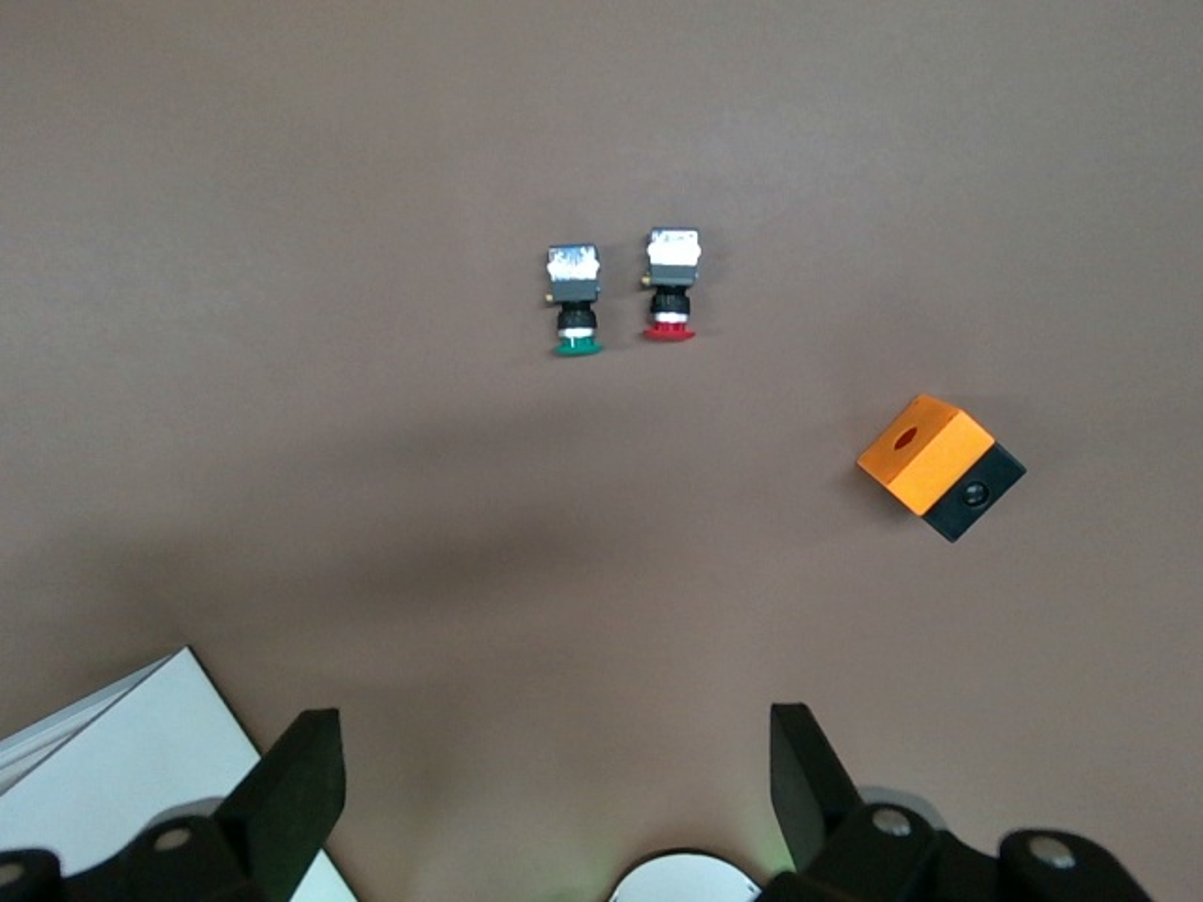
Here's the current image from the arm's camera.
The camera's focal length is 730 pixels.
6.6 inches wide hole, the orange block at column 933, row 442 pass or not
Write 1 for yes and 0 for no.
1
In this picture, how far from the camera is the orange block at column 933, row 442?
I'd estimate 49.3 centimeters.
